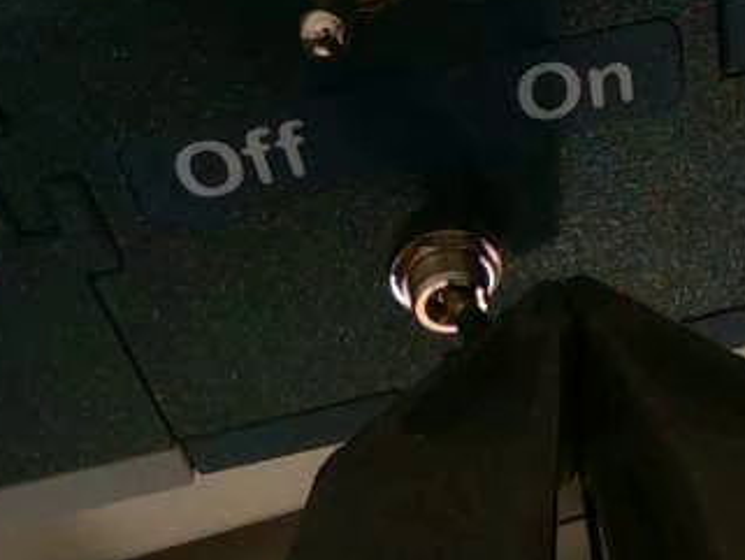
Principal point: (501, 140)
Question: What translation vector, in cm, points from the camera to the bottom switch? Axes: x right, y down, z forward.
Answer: [-0.9, 2.0, 14.5]

